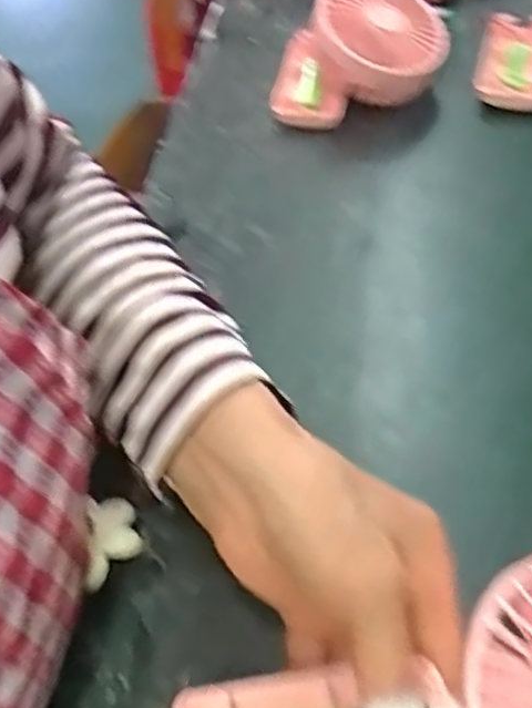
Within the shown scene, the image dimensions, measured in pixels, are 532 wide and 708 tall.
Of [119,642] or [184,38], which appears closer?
[119,642]

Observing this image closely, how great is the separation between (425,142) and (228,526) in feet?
1.024

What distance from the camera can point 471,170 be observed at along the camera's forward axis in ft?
1.474

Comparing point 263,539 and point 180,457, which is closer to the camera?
point 263,539

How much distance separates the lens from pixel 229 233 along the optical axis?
0.418 meters

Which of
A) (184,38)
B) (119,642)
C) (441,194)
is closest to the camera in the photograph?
(119,642)

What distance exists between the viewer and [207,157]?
455mm

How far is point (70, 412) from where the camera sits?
0.250 metres

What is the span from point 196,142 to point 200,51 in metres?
0.107

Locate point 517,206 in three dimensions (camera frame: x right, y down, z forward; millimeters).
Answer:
(166, -97, 435)

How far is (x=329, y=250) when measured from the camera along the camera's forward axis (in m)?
0.409

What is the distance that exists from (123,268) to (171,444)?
3.36 inches

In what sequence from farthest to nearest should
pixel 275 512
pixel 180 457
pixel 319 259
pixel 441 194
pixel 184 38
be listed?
pixel 184 38 → pixel 441 194 → pixel 319 259 → pixel 180 457 → pixel 275 512

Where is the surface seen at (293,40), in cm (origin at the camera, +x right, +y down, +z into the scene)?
(2.0, -23.3, 48.4)

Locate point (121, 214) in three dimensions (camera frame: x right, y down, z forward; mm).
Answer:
(-71, -70, 338)

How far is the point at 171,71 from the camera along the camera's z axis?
1217mm

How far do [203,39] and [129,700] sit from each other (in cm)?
44.5

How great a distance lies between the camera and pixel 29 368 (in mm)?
228

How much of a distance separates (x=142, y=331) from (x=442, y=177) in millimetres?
255

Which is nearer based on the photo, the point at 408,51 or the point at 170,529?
the point at 170,529

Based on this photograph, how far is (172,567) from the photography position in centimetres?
32.6

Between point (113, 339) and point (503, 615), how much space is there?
0.614ft

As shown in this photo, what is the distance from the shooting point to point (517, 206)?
435 mm
